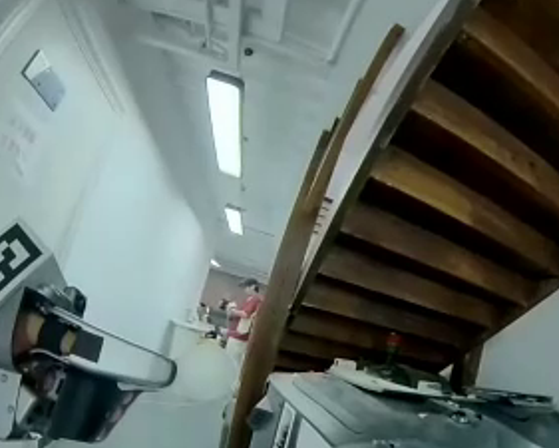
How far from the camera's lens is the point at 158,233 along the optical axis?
10.734ft

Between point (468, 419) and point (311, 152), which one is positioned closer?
point (468, 419)

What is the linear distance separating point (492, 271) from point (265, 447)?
1.31 meters

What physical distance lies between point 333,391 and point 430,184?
83.6cm

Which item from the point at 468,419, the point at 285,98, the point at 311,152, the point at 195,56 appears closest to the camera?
the point at 468,419

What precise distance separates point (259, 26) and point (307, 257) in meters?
1.12

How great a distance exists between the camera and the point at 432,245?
1.24 metres

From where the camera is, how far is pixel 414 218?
121.4cm

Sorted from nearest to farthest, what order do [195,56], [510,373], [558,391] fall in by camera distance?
[558,391], [510,373], [195,56]

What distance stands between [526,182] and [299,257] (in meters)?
1.18

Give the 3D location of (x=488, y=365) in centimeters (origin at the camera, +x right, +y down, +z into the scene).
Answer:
(124.5, 84.9, 139.0)

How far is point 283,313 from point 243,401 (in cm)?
52.0

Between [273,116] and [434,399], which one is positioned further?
[273,116]

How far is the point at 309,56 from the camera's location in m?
1.46

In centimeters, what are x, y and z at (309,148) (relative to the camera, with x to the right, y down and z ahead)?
(23.2, -64.0, 261.5)

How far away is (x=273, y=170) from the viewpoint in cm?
320.9

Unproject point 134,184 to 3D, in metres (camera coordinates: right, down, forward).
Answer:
(-1.138, -0.330, 2.483)

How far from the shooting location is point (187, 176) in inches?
142.76

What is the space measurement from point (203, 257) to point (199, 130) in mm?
2502

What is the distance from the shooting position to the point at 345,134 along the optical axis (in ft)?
4.74

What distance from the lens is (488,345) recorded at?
1462mm

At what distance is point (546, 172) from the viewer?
0.89 meters

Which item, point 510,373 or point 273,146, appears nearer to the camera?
point 510,373
